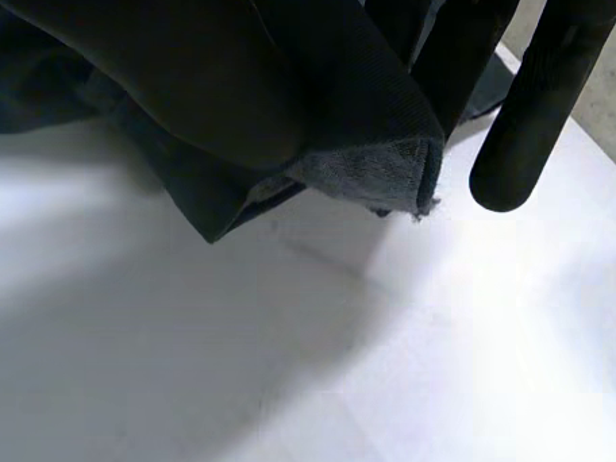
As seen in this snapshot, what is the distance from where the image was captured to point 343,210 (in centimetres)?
22.7

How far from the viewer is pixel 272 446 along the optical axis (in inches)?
5.76

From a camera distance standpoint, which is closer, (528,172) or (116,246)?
(528,172)

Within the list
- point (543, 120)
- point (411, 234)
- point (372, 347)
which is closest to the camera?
point (543, 120)

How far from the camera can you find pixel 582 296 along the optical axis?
0.306 meters

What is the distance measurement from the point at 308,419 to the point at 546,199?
28.1 centimetres

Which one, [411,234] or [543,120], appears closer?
[543,120]

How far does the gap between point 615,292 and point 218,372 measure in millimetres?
293

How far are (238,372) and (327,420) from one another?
3.1 centimetres

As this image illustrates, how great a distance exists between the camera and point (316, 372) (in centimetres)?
16.9

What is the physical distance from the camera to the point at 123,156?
0.178m

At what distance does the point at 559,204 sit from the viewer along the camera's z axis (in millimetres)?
378

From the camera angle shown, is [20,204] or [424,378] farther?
[424,378]

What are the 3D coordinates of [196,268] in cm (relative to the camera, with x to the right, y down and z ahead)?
(-3.4, 1.1, 16.7)

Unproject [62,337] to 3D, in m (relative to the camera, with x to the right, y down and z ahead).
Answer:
(-0.059, 0.025, 0.133)

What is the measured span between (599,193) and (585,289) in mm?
185

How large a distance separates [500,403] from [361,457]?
0.253 feet

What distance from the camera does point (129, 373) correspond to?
13.7 cm

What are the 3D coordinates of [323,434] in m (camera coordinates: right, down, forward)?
(0.005, 0.058, 0.157)

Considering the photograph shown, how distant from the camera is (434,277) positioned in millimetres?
234

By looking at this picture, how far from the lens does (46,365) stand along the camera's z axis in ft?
0.417

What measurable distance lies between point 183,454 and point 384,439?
0.065 m

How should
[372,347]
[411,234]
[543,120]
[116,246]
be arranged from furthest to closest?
[411,234] → [372,347] → [116,246] → [543,120]
